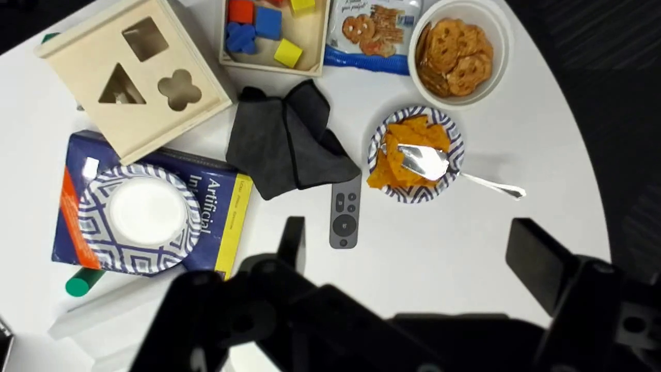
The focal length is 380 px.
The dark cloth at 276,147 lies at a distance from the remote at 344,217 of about 16.7 cm.
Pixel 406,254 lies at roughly 65.3 cm from the camera.
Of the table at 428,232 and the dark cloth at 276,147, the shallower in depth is the dark cloth.
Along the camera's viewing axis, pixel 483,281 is 68.9 cm out.
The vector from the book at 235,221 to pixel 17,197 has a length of 31.3 cm.
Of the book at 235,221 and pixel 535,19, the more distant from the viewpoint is pixel 535,19.
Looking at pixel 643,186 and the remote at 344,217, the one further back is pixel 643,186.
